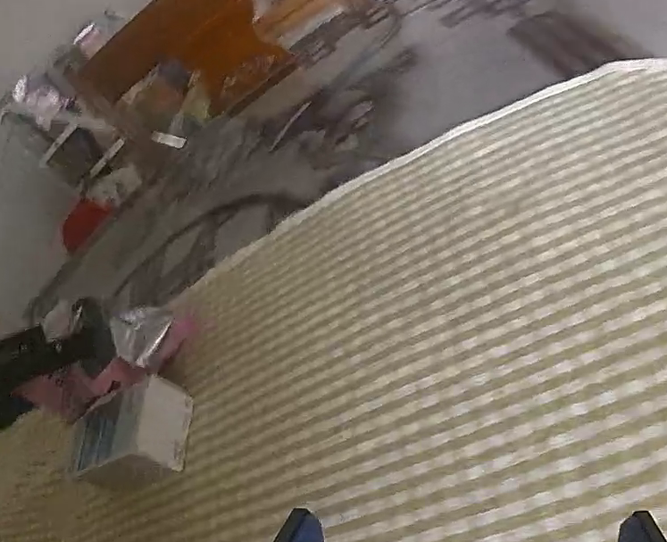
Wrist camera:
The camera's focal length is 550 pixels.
<question>From the camera, how far is the pink carton at (62, 390)? Tell me briefly.</question>
<answer>About 0.343 meters from the camera.</answer>
<question>What is the distance between the camera and the surface at (288, 148)? Tell me briefly.</question>
<answer>Its depth is about 0.498 meters.</answer>
<question>Checking: how far is the box at (138, 435) from my camera right now? Tell me briefly.</question>
<answer>I'd estimate 0.305 meters.</answer>
<question>Estimate depth: the cloth at (558, 337). Tell me briefly.</question>
<answer>That's 0.212 meters.</answer>
<question>The surface at (251, 458) vs the surface at (610, 234): is the first one farther from the camera?</question>
<answer>yes</answer>
<question>Tell me the distance from the camera to the surface at (19, 195). Tell me briefly.</question>
<answer>I'd say 1.035 meters.</answer>
<question>For my depth test, please say which of the surface at (99, 230) and the surface at (478, 35) is the farther object. Tell me briefly.</question>
<answer>Probably the surface at (99, 230).</answer>
<question>Give the depth of the surface at (84, 120) relative to the camera. Tell me briefly.</question>
<answer>I'd estimate 1.070 meters.</answer>
